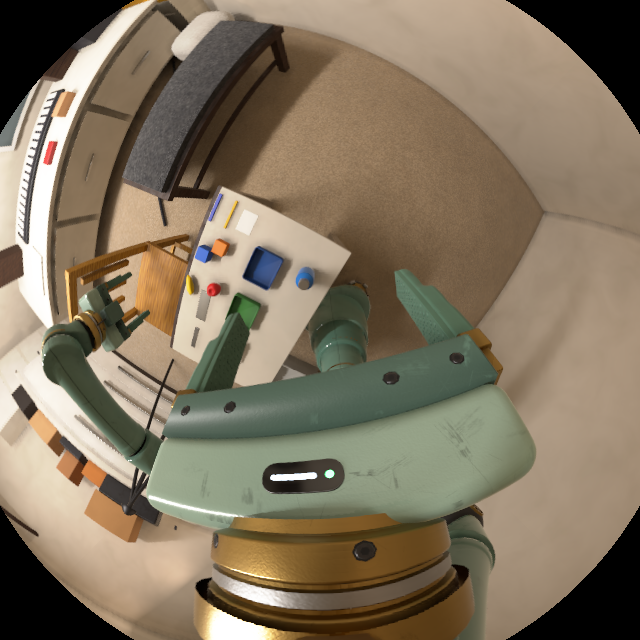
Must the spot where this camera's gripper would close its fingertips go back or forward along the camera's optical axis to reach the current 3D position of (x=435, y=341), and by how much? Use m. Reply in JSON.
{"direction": "back", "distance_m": 0.057}

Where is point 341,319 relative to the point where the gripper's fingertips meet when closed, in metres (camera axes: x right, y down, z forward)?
(0.110, 0.009, 0.972)

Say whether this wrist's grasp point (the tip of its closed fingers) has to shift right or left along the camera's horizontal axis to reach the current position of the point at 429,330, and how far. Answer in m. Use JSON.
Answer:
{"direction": "right", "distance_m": 0.055}

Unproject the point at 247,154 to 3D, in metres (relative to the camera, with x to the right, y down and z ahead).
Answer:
(-0.494, -1.128, 1.172)

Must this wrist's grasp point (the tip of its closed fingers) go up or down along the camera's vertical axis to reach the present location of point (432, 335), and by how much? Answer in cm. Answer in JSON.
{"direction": "down", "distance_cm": 1.9}

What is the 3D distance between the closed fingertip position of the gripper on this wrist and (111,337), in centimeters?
36.8

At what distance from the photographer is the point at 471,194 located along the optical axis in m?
1.239

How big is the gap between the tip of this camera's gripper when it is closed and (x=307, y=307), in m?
0.702

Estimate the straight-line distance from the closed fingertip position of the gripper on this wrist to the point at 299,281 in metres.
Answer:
0.535

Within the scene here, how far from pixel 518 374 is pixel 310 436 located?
184.5 centimetres

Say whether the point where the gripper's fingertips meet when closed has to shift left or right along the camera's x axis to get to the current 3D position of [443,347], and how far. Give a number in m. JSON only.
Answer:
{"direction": "right", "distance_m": 0.039}

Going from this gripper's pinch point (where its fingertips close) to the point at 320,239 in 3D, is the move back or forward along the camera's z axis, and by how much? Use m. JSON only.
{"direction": "forward", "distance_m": 0.586}

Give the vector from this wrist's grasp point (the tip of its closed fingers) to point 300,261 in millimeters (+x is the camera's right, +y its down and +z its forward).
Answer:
(-68, -197, 621)

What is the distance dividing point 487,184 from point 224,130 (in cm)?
195.5

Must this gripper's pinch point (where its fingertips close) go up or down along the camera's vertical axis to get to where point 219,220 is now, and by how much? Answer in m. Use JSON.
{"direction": "up", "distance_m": 0.351}

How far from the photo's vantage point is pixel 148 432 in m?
0.278

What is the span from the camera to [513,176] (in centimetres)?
110.2

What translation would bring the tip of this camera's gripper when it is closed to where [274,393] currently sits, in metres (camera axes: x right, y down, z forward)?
(-0.012, 0.034, -0.087)

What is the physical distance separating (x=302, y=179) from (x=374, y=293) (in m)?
0.963

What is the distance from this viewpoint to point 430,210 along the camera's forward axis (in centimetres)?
132.9
